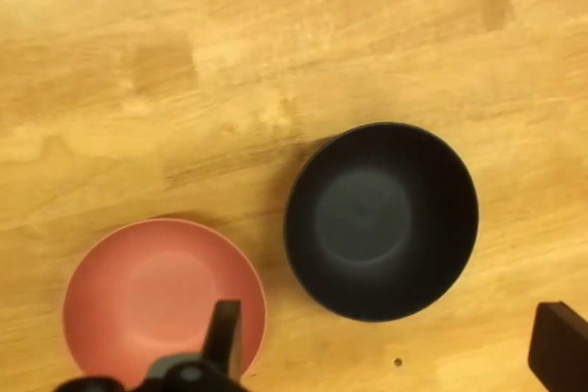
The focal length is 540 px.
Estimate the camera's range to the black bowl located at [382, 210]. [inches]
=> Maybe 20.3 in.
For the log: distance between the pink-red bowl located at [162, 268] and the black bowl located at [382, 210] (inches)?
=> They're about 8.5 in apart.
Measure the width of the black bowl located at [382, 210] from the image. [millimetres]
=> 166 mm wide.
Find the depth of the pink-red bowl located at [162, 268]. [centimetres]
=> Estimated at 51.2 cm.
